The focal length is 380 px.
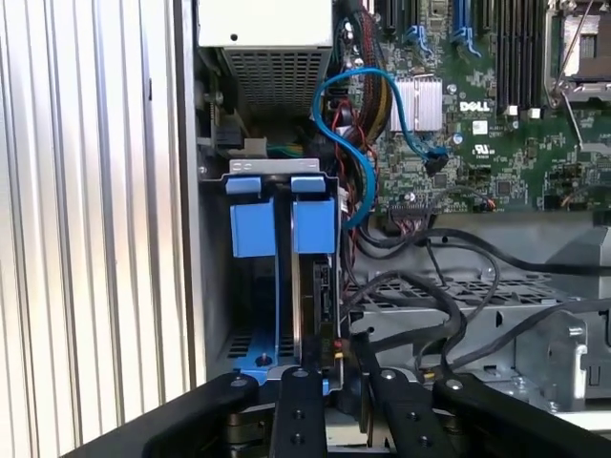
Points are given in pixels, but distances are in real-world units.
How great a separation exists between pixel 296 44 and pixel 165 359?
0.949 feet

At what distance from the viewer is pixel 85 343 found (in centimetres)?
33.3

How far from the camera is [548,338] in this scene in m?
0.22

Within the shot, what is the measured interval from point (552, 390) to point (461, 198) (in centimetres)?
16.8

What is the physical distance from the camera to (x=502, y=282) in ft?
1.07

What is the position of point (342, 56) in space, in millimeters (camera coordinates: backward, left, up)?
(-293, -29, 138)

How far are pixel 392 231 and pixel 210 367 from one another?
7.80 inches

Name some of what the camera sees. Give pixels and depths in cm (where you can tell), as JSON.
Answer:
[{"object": "blue cable", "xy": [317, 107]}, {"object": "disk", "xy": [315, 297], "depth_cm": 19.6}]

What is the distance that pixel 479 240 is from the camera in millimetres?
342

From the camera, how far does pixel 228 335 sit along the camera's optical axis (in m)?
0.27

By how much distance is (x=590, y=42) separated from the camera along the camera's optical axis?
325mm

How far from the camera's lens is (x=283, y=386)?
104 millimetres

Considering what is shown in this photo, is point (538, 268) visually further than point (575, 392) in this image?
Yes

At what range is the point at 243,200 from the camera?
7.49 inches

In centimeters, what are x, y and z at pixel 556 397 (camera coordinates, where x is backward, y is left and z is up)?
(-21.1, -14.2, -9.2)

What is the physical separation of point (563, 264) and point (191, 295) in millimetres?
270

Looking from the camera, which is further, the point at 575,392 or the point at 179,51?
the point at 575,392

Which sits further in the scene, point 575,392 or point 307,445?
point 575,392
